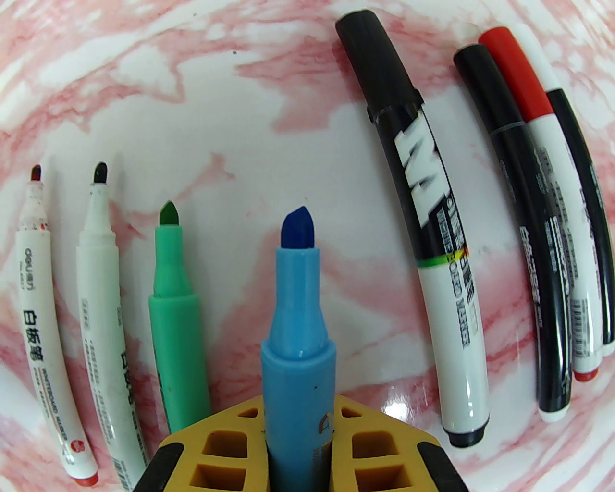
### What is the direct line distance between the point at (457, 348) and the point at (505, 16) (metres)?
0.145

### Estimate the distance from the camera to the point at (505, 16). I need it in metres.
0.092

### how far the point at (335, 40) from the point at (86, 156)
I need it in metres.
0.097

